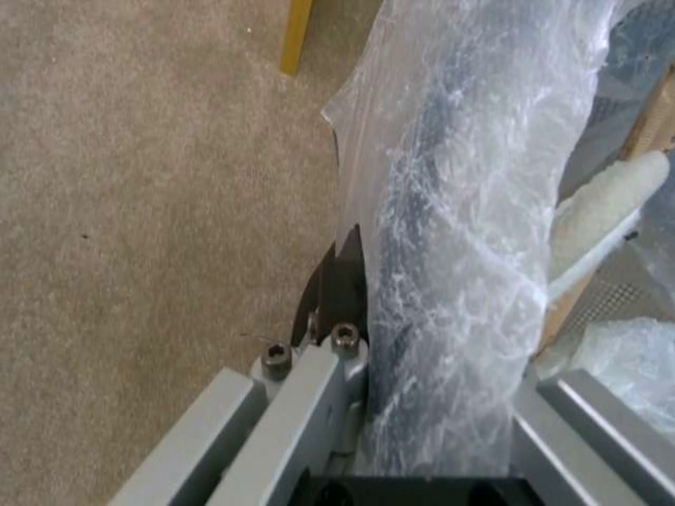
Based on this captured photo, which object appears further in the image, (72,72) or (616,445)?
(72,72)

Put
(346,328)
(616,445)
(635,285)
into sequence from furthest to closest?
(635,285)
(346,328)
(616,445)

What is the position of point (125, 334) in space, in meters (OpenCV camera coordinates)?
(-0.199, 0.056, 0.321)

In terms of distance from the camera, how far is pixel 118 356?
31.3 cm

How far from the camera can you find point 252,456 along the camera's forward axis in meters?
0.067

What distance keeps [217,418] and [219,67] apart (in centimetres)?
46.2

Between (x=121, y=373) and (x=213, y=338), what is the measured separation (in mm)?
82

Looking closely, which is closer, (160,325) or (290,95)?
(160,325)

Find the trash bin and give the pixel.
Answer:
[451, 232]

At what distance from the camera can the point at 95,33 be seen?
0.424 meters

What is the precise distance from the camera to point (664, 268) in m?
0.174

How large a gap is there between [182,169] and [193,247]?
0.077 m

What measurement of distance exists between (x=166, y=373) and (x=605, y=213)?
1.109 ft

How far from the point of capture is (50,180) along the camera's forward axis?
347mm

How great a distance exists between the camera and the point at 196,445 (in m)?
0.071

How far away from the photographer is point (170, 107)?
1.373 feet

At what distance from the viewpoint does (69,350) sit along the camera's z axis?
0.994 feet

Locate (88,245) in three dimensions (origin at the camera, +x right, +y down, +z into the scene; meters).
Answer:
(-0.246, -0.007, 0.337)
